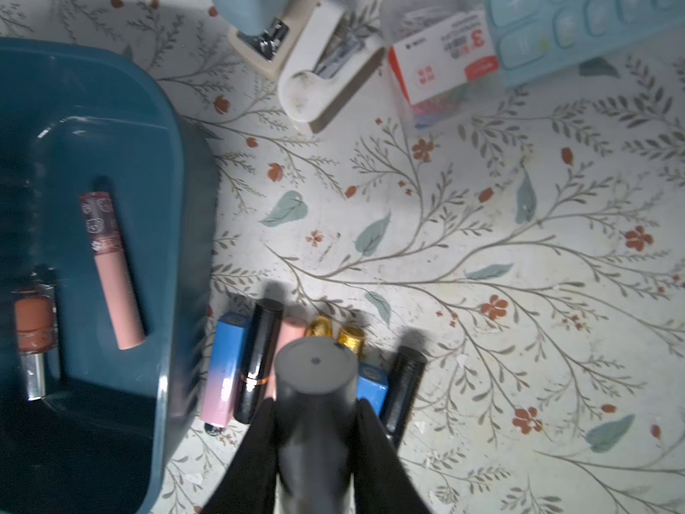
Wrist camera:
From the camera's point of view, is the pink lipstick tube at (112, 267) more than 40 centimeters away? Answer yes or no.

No.

From the camera's point of view, is the silver-grey lipstick at (314, 369) more than 3 centimeters away? Answer yes or no.

Yes.

From the camera's point of view, is point (23, 376) more than 10 centimeters away? Answer yes or no.

Yes.

From the camera's point of view, is point (486, 288) more than 10 centimeters away? Answer yes or no.

Yes.

From the camera's point of view, is point (397, 397) more than 9.5 centimeters away? Answer yes or no.

Yes.

